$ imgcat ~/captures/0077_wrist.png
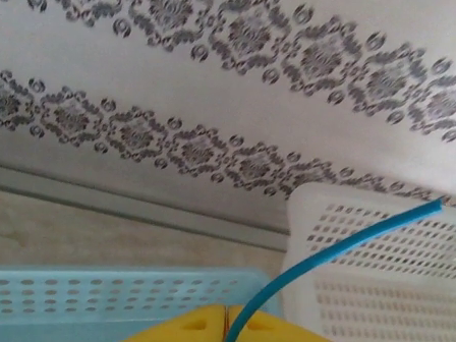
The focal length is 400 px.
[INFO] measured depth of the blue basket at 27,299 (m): 0.284
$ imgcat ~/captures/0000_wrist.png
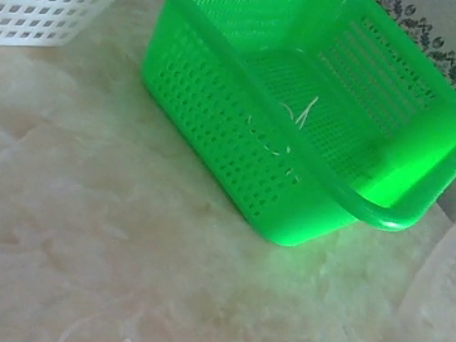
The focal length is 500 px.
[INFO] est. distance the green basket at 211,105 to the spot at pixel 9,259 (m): 0.174
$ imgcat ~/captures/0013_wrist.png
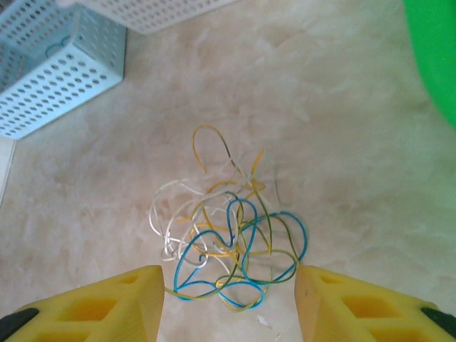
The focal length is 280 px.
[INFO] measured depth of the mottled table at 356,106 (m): 0.218
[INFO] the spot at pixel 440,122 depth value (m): 0.186
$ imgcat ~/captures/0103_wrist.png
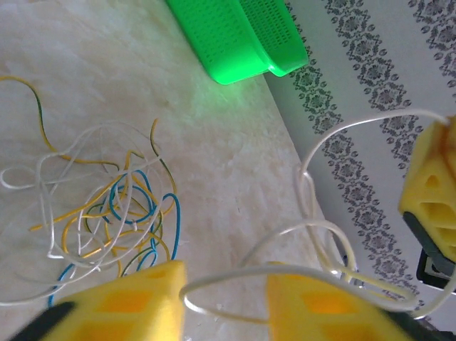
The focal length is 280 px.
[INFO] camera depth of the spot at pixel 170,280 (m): 0.077
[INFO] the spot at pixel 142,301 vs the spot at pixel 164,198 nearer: spot at pixel 142,301
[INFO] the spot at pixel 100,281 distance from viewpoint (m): 0.183
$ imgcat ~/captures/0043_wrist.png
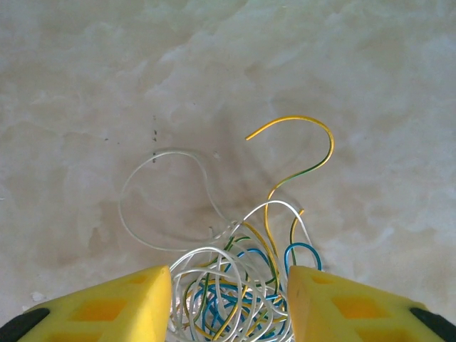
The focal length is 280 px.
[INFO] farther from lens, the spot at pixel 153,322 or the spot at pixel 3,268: spot at pixel 3,268
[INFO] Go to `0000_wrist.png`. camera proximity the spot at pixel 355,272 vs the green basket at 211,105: green basket at 211,105
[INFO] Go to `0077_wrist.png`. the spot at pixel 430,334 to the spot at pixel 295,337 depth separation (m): 0.354
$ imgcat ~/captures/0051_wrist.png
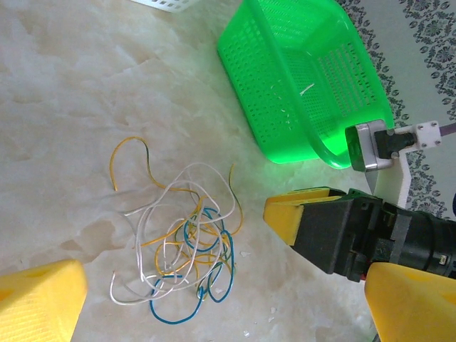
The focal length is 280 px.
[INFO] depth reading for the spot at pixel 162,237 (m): 0.248
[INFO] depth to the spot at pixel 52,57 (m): 0.230
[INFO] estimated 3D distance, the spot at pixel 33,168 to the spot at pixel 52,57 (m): 0.098
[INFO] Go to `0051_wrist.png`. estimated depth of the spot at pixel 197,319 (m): 0.246
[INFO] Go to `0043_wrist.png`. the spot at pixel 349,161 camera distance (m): 0.175
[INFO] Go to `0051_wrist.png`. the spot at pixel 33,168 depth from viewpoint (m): 0.197
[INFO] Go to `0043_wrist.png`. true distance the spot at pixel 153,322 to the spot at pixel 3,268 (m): 0.170
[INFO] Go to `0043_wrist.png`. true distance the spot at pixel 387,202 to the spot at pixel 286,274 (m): 0.078
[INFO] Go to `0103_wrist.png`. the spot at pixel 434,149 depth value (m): 0.086
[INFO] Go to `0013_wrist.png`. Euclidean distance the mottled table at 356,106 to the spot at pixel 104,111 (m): 0.324
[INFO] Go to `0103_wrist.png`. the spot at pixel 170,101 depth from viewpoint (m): 0.319
